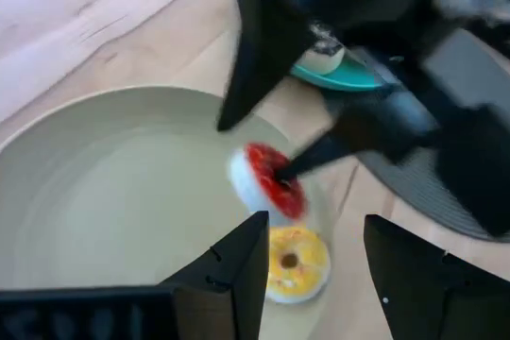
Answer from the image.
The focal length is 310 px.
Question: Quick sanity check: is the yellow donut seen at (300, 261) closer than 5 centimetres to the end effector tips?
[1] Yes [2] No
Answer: 2

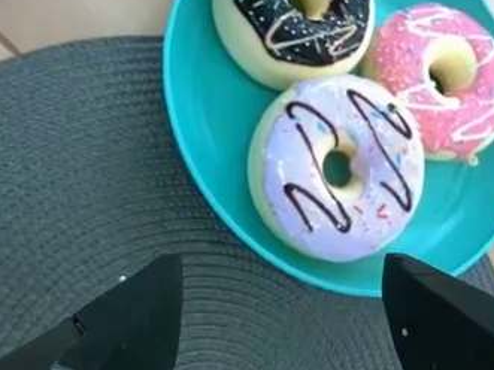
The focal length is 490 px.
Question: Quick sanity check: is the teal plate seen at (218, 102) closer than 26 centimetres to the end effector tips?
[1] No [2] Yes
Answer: 2

